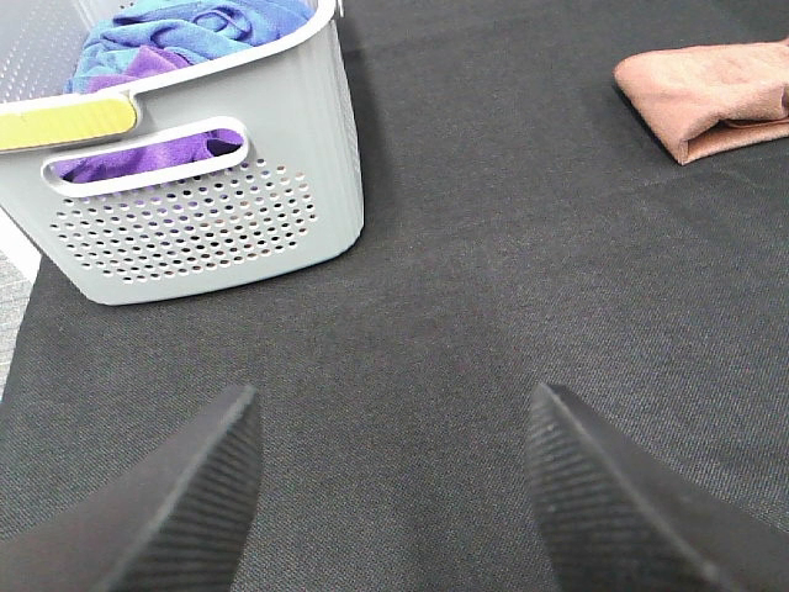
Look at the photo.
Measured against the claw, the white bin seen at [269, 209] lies left.
